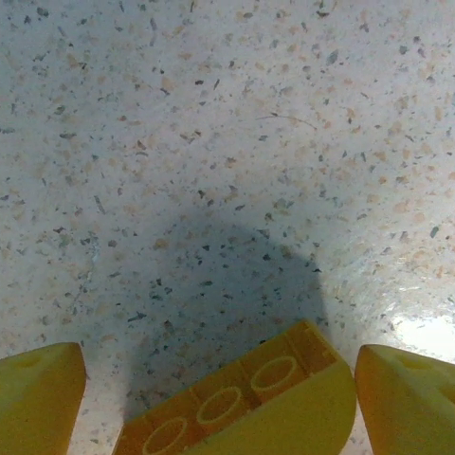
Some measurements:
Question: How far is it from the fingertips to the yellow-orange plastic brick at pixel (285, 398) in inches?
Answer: 0.8 in

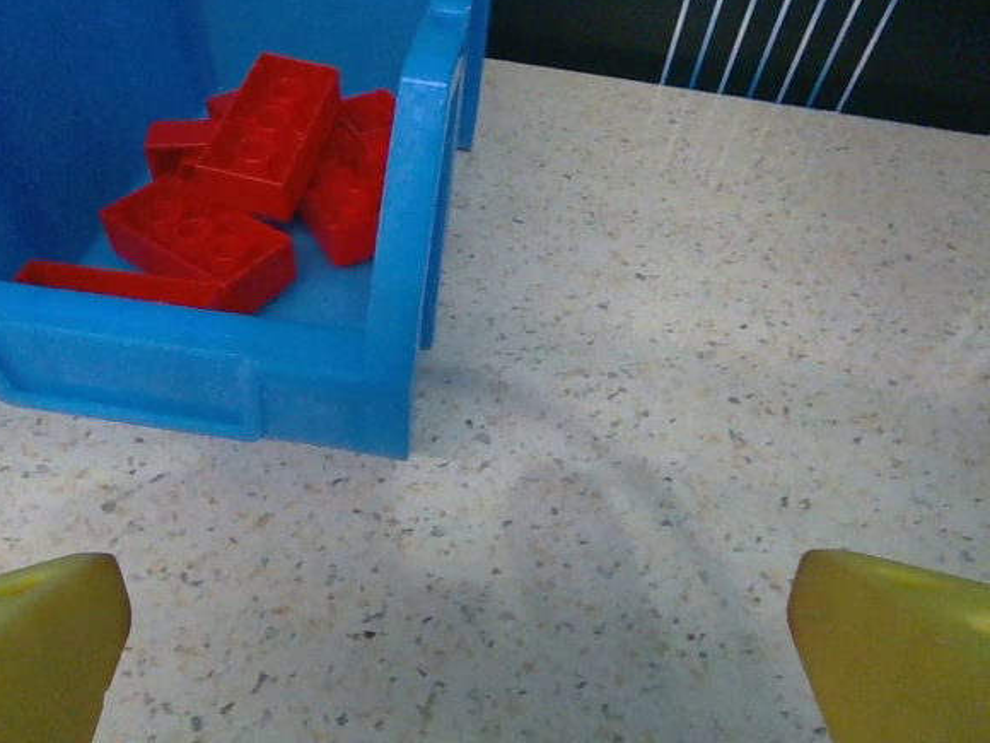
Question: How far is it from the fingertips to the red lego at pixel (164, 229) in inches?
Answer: 7.4 in

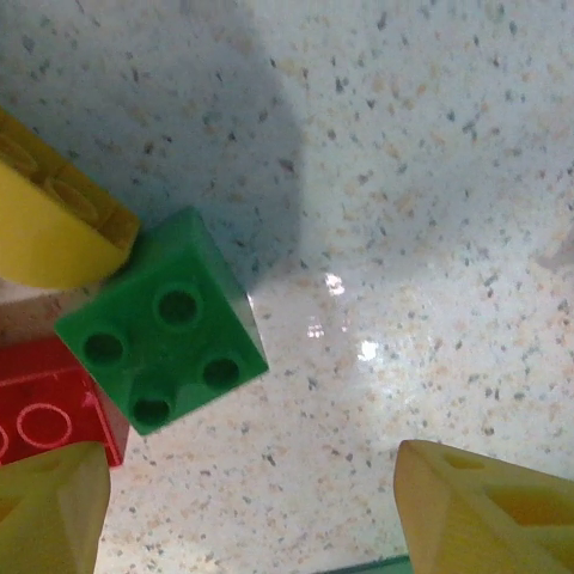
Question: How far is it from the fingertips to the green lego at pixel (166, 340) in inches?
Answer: 1.2 in

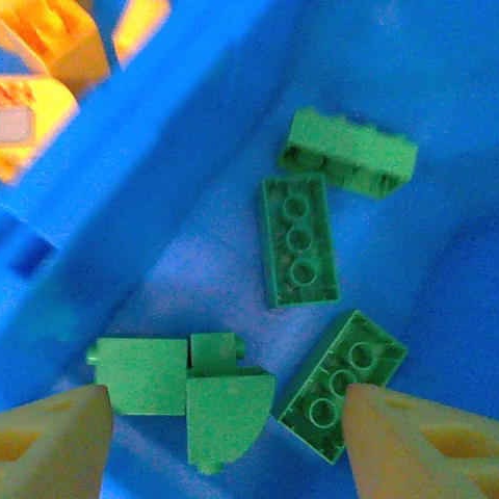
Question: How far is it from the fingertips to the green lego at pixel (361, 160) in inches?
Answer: 5.8 in

